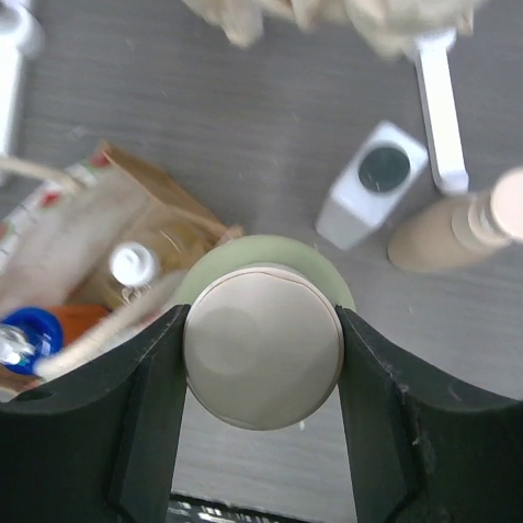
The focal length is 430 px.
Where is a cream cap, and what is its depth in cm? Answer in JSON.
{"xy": [263, 333], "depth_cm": 12.2}
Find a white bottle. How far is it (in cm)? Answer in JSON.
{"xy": [373, 183], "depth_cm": 30.8}
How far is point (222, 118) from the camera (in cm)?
49.7
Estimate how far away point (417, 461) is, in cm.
6.5
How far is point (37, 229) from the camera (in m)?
0.376
